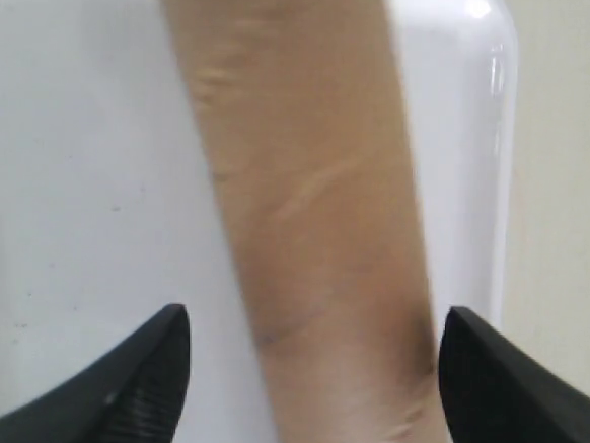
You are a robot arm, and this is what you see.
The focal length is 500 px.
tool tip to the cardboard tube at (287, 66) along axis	0.052 m.
